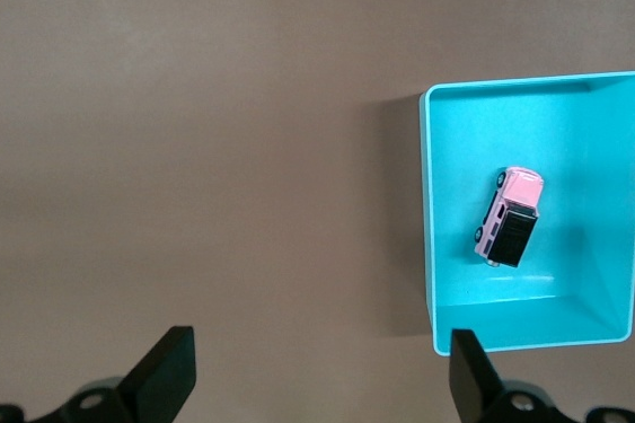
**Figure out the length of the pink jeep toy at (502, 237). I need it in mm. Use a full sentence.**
Taking its longest dimension, the pink jeep toy at (502, 237) measures about 131 millimeters.

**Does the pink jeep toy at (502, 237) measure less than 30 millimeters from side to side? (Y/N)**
N

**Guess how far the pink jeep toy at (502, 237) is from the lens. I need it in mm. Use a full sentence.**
The pink jeep toy at (502, 237) appears at a camera distance of 545 millimeters.

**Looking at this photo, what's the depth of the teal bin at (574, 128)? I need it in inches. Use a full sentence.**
The distance from the camera to the teal bin at (574, 128) is 22.6 inches.

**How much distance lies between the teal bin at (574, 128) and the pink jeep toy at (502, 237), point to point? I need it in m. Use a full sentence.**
Taking depth into account, the teal bin at (574, 128) and the pink jeep toy at (502, 237) are 0.178 meters apart.

